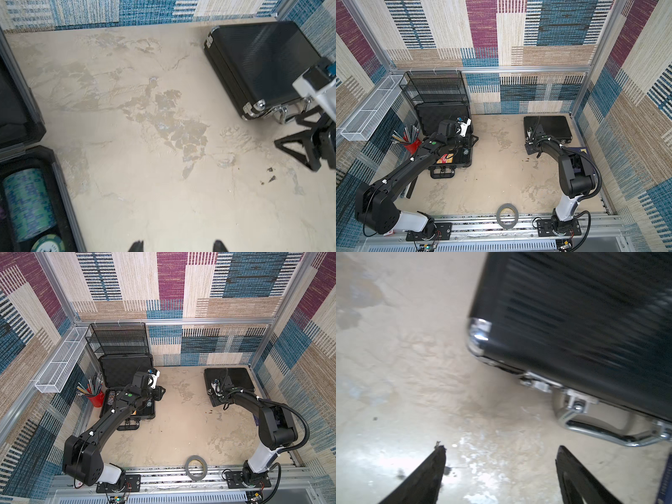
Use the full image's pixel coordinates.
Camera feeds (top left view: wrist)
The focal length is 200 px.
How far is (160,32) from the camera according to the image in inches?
18.16

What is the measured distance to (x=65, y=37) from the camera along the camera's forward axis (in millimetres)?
387

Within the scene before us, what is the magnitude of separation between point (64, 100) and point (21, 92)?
0.429 feet

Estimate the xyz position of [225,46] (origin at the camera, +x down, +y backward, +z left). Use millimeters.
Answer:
(-156, -415, -123)

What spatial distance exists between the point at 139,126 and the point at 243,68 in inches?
9.33

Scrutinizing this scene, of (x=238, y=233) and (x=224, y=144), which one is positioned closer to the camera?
(x=238, y=233)

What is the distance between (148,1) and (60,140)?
33.9 centimetres

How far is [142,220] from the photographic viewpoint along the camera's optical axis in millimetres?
284

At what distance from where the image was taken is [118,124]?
1.121 feet

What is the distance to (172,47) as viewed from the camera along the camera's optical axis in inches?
17.72

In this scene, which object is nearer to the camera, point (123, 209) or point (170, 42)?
point (123, 209)

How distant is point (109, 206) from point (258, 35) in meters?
0.47

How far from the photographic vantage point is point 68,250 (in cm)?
21.8

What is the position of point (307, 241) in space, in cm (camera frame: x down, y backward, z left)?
(20.2, -33.8, -26.0)

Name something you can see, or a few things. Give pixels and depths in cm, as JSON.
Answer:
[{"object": "black case", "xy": [265, 59], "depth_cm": 43.4}]

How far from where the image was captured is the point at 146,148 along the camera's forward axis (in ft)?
1.10

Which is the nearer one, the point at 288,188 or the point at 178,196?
the point at 178,196

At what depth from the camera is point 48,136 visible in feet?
1.00
